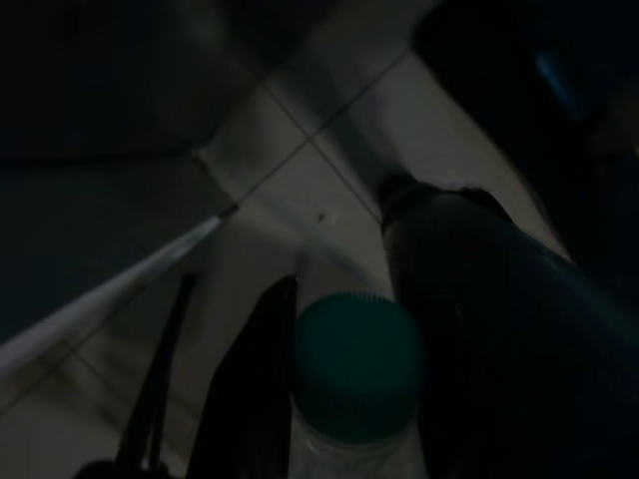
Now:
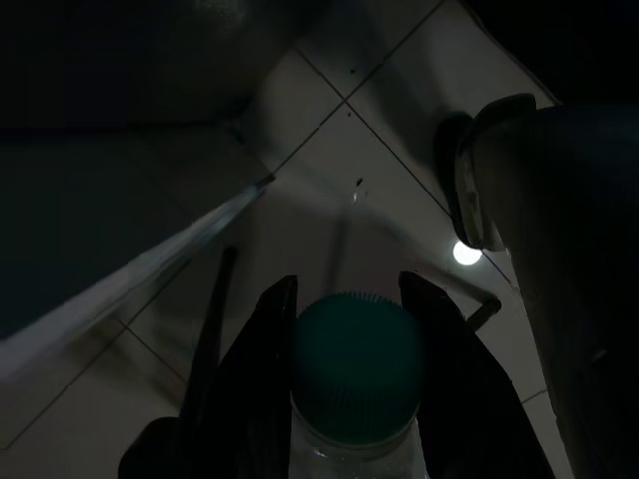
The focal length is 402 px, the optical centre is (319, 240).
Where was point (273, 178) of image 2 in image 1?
[237, 208]
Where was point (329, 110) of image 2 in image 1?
[295, 147]
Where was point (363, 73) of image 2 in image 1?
[327, 115]
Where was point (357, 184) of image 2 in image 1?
[319, 219]
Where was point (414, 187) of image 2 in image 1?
[372, 225]
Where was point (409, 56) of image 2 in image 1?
[372, 103]
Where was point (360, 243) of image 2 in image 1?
[318, 277]
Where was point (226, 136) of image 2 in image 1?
[191, 165]
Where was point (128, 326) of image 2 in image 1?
[76, 351]
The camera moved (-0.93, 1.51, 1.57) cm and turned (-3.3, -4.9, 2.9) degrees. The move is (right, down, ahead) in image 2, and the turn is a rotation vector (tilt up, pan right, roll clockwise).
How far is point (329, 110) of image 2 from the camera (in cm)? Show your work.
Same point in image 1: (295, 147)
Lens distortion: small
With the camera's turn undone = (295, 147) rotated by (3.3, 4.9, -2.9) degrees = (324, 123)
Shift in y = 123 − 110 = 13 px
Pixels from centre = 123 − 240 = -117 px
Depth = (focal length × move down − pixels from centre × move ahead) ÷ shift = (402 × 1.51 − (-117) × 1.57) ÷ 13 = (607.02 − (-183.69)) ÷ 13 = 790.71 ÷ 13 = 60.8 cm
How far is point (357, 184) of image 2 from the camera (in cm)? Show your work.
Same point in image 1: (319, 219)
Lens distortion: small
With the camera's turn undone = (319, 219) rotated by (3.3, 4.9, -2.9) degrees = (352, 195)
Shift in y = 195 − 184 = 11 px
Pixels from centre = 195 − 240 = -45 px
Depth = (focal length × move down − pixels from centre × move ahead) ÷ shift = (402 × 1.51 − (-45) × 1.57) ÷ 11 = (607.02 − (-70.65)) ÷ 11 = 677.67 ÷ 11 = 61.6 cm
